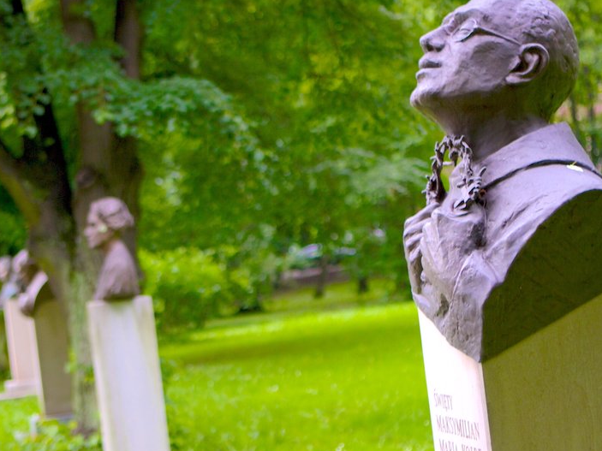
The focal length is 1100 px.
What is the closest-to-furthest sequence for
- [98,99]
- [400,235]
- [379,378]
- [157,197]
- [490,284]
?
[490,284]
[98,99]
[379,378]
[157,197]
[400,235]

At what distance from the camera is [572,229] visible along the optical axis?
406 cm

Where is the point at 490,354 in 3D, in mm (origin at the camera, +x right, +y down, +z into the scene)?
(699, 478, 4047)

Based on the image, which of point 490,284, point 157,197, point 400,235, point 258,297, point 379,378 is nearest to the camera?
point 490,284

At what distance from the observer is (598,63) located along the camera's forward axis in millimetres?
22784

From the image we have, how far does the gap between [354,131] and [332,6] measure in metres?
2.09

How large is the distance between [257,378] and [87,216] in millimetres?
6361

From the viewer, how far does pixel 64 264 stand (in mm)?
11355

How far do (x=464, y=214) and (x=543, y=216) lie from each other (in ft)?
1.06

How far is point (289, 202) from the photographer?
64.0ft

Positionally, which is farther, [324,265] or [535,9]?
[324,265]

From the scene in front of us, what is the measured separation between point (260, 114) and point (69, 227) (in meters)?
4.75

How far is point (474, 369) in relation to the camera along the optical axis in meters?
4.12

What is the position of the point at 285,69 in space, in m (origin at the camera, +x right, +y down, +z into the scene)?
(-0.20, -1.98, 13.98)

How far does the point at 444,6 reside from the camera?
11624 mm

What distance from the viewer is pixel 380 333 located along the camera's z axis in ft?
67.3

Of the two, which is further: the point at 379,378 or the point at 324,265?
the point at 324,265

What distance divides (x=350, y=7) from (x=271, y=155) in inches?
84.7

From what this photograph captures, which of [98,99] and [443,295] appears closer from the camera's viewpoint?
[443,295]

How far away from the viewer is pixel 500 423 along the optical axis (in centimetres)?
408

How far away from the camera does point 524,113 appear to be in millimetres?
4414

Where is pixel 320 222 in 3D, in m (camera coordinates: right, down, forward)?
(0.40, -0.05, 22.19)

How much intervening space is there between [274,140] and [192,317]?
36.1 ft
